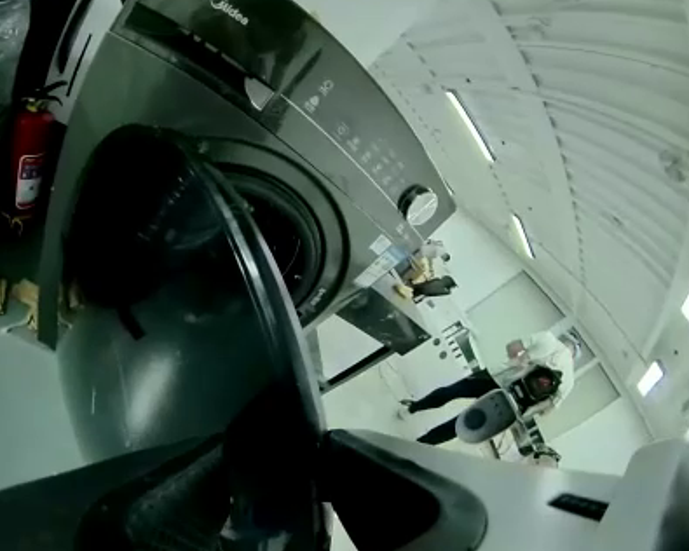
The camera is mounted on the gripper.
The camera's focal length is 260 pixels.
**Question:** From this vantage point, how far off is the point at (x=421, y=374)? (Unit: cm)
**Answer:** 301.2

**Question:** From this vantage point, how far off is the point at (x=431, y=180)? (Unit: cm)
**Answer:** 43.5

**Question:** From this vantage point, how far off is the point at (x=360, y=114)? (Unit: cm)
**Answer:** 31.8

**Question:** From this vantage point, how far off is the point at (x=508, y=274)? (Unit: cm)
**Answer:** 567.0

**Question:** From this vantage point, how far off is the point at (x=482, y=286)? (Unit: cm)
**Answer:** 578.3

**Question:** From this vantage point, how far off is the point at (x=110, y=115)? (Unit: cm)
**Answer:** 20.5

